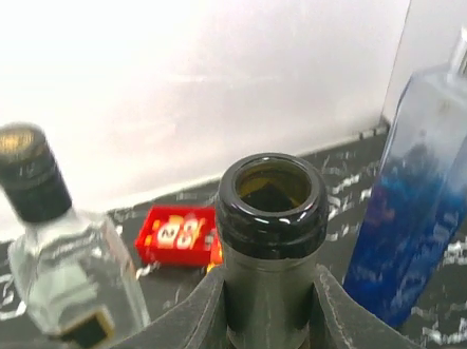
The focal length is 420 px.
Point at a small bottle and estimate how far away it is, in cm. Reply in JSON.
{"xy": [71, 267], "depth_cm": 24.0}
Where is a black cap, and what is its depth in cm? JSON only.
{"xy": [17, 154], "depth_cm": 19.5}
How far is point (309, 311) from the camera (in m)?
0.128
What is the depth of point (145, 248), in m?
0.477
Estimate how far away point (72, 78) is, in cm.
46.6
